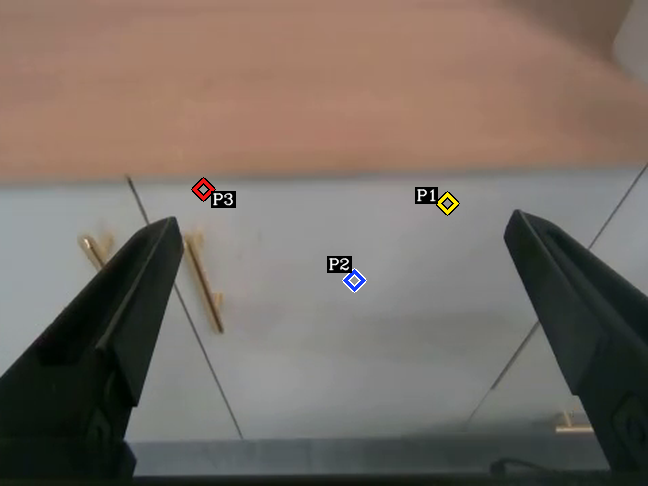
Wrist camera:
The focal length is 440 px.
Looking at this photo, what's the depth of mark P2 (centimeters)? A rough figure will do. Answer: 45
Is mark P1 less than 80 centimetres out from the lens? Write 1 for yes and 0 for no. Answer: 1
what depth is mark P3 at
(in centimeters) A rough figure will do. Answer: 34
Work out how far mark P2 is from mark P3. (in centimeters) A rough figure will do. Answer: 18
